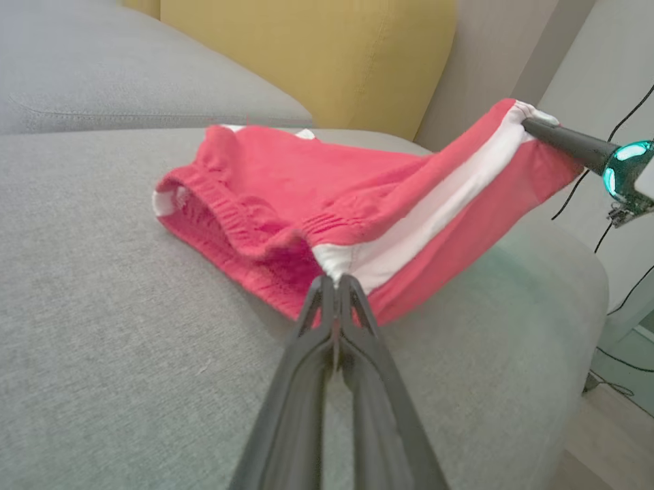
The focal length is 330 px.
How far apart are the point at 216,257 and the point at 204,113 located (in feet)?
1.494

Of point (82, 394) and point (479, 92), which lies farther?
point (479, 92)

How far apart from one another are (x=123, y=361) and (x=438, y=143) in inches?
37.73

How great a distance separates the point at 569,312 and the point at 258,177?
324 millimetres

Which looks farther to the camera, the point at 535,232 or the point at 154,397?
the point at 535,232

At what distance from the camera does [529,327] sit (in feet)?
0.908

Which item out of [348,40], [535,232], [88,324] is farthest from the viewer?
[348,40]

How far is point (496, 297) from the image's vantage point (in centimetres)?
29.1

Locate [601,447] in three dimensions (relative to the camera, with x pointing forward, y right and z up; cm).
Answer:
(72.6, 65.2, -48.1)

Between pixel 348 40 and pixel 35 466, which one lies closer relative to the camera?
pixel 35 466

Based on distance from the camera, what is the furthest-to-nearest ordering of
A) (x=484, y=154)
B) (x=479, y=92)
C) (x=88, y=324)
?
(x=479, y=92) → (x=484, y=154) → (x=88, y=324)

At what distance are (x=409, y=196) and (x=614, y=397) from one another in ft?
3.899

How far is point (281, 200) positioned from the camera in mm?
239

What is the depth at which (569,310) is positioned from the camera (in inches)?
12.69

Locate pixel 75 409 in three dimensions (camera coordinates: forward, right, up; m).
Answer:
(0.128, -0.100, -0.066)

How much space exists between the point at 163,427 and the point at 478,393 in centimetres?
18.1

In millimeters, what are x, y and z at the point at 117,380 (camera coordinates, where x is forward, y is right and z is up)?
(141, -91, -59)

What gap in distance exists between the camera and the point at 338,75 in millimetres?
761

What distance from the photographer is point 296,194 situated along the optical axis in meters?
0.244

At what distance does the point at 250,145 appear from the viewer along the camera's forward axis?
1.008 ft

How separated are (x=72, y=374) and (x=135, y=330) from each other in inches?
1.21

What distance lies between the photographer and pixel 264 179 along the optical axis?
10.37 inches

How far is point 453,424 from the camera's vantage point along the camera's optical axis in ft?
0.596
